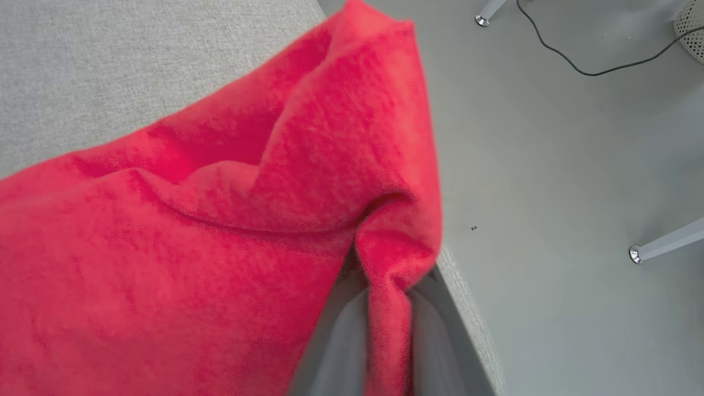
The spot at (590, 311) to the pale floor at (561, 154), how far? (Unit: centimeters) ~37.1 cm
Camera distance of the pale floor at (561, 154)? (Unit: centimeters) ~82.0 cm
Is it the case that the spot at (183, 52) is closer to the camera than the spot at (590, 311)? yes
